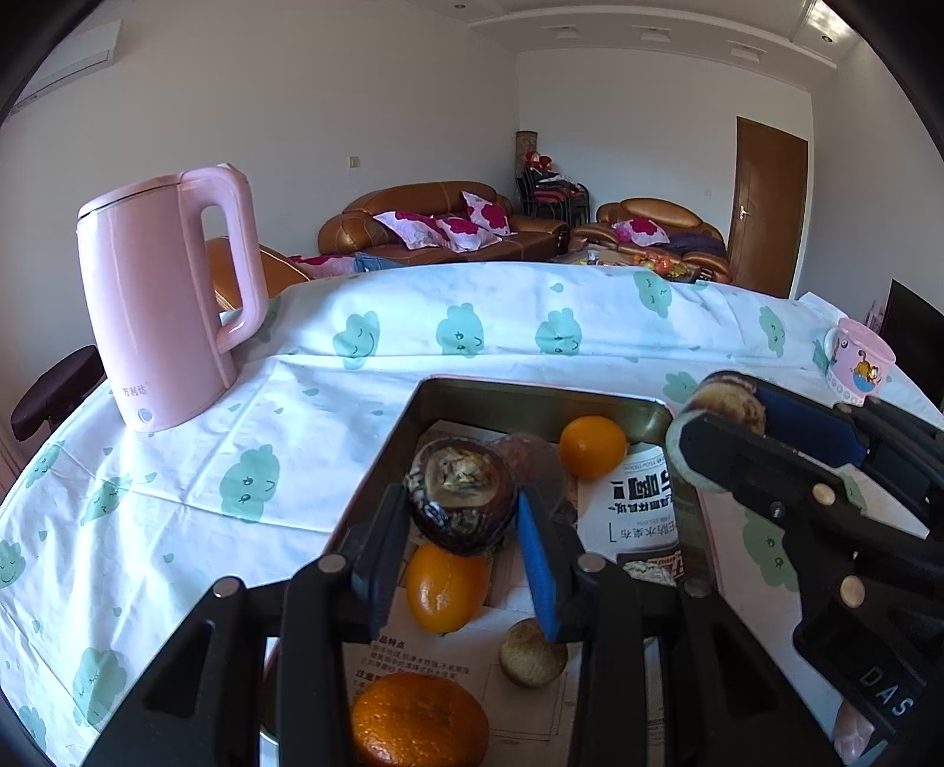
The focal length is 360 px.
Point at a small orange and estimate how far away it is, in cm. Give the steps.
Position in the image: (591, 441)
Opposite edges: (593, 415), (593, 478)
Span in pixels = 478 - 415 = 63 px
Physical span ≈ 3.5 cm
Distance from the camera = focal length * physical span / span in pixels = 360 * 3.5 / 63 = 20.0 cm
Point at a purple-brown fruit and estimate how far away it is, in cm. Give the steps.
Position in the image: (460, 485)
Opposite edges: (409, 470), (510, 520)
Span in pixels = sqrt((510 - 409)^2 + (520 - 470)^2) = 113 px
Physical span ≈ 3.7 cm
Distance from the camera = focal length * physical span / span in pixels = 360 * 3.7 / 113 = 11.8 cm
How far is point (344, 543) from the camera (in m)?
0.087
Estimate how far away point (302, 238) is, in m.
2.046
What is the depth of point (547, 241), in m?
2.778
